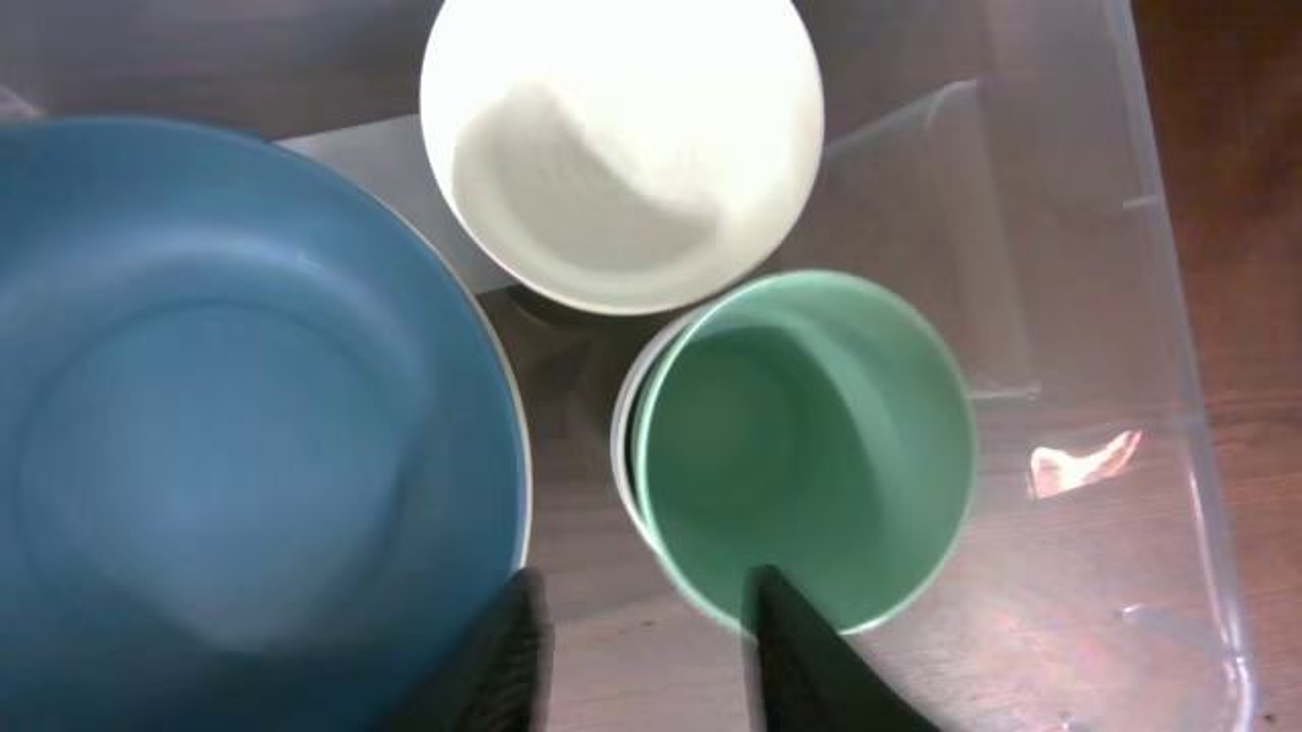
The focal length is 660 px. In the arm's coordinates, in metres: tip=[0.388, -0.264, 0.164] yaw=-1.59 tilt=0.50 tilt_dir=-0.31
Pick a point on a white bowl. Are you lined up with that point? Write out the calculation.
White bowl: pixel (621, 112)
Spot straight below the gripper: (585, 463)
Error right in the image ≈ 0.010 m
Error up in the image ≈ 0.127 m
Image right, in the arm's axes = (cos(yaw), sin(yaw)) = (cos(-1.59), sin(-1.59)) = (-0.019, -1.000)
Image up, in the arm's axes = (-sin(yaw), cos(yaw)) = (1.000, -0.019)
Move = error right * image right + error up * image up = 0.010 * (-0.019, -1.000) + 0.127 * (1.000, -0.019) = (0.127, -0.012) m
Goal = tip + move = (0.388, -0.264) + (0.127, -0.012) = (0.515, -0.276) m
Length of the move = sqrt(0.127^2 + (-0.012)^2) = 0.128 m
Lined up (within 0.02 m)? 0.128 >= 0.02, so no
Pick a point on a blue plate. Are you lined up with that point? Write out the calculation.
Blue plate: pixel (265, 448)
Spot straight below the gripper: (585, 463)
Error right in the image ≈ -0.109 m
Error up in the image ≈ 0.009 m
Image right, in the arm's axes = (cos(yaw), sin(yaw)) = (cos(-1.59), sin(-1.59)) = (-0.019, -1.000)
Image up, in the arm's axes = (-sin(yaw), cos(yaw)) = (1.000, -0.019)
Move = error right * image right + error up * image up = -0.109 * (-0.019, -1.000) + 0.009 * (1.000, -0.019) = (0.011, 0.109) m
Goal = tip + move = (0.388, -0.264) + (0.011, 0.109) = (0.399, -0.155) m
Length of the move = sqrt(0.011^2 + 0.109^2) = 0.110 m
Lined up (within 0.02 m)? 0.110 >= 0.02, so no
